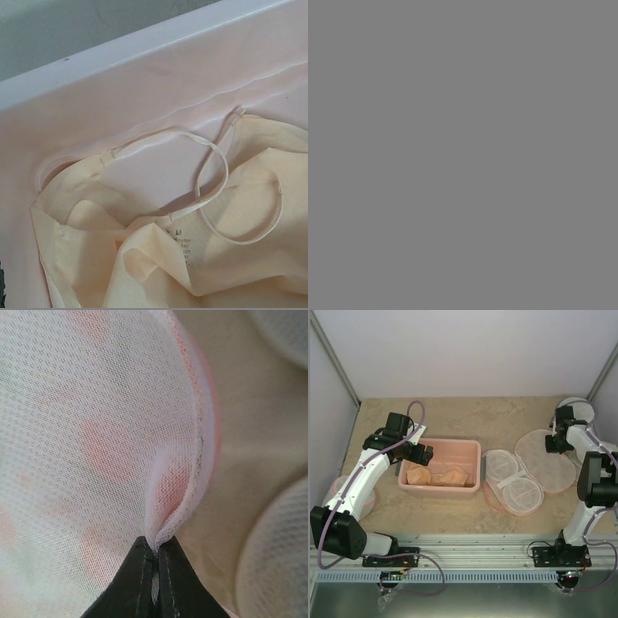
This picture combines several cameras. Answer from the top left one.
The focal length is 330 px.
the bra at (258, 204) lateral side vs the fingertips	Right.
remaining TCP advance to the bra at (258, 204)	149 mm.
